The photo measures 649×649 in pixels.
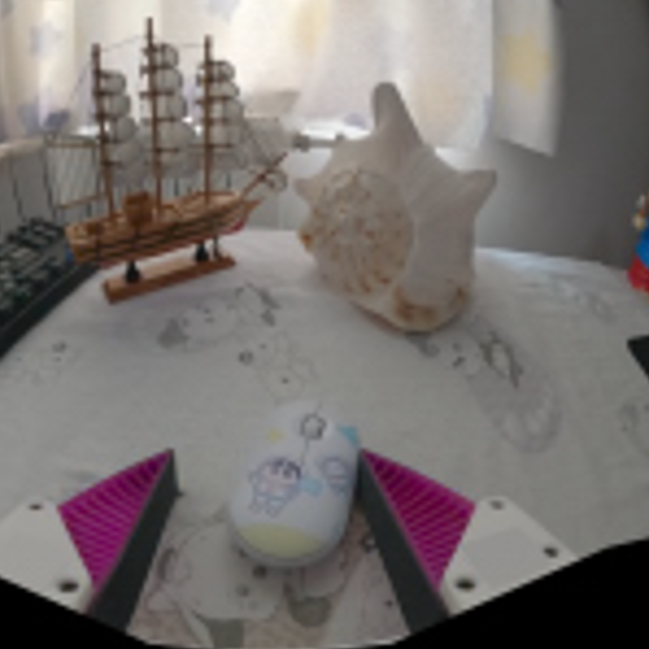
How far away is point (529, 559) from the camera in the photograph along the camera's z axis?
7.1 centimetres

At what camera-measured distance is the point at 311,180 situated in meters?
0.346

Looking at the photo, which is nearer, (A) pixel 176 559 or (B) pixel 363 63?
(A) pixel 176 559

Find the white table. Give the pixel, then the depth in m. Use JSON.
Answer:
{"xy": [524, 394], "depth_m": 0.273}

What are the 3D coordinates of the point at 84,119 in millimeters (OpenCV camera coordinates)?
(-388, -346, 474)

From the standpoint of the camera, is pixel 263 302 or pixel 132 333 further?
pixel 263 302

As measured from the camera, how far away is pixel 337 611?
143mm

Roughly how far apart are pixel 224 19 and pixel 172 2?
0.088 m

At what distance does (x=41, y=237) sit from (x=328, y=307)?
0.314 meters

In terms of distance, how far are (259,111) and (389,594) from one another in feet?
2.131

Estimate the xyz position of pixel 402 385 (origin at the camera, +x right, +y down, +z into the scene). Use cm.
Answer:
(5.8, 4.4, 27.1)

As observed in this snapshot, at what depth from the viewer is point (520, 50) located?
1.507 feet

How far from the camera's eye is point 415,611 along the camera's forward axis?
7.5 cm

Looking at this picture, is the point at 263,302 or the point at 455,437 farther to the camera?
the point at 263,302

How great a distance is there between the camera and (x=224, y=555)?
0.160 metres

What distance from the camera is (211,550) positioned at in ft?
0.527

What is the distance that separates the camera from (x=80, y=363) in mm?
245

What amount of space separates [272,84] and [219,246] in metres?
0.335
